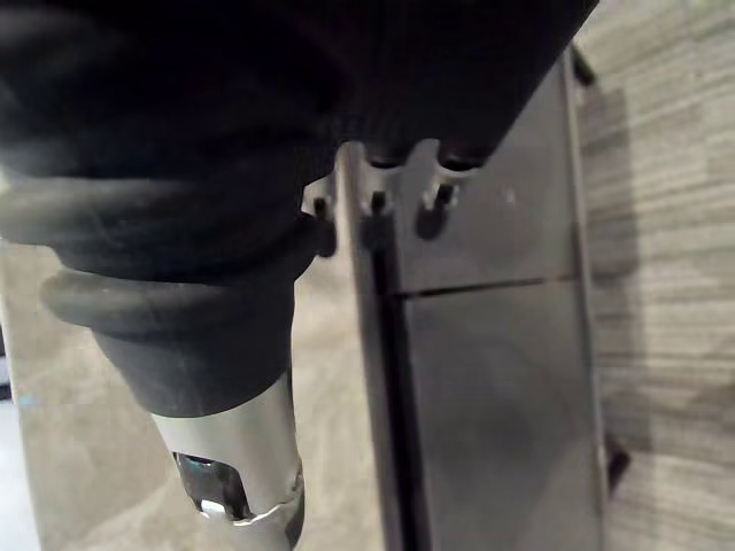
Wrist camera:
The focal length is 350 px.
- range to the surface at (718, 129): 431 millimeters
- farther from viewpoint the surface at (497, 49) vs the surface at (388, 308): The surface at (388, 308)
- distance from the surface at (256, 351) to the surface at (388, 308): 181 millimeters
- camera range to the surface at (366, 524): 214 millimeters
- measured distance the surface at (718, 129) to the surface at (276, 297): 636 millimeters
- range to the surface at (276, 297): 61 millimeters
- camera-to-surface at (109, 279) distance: 48 millimeters
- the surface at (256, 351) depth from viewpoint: 62 millimeters
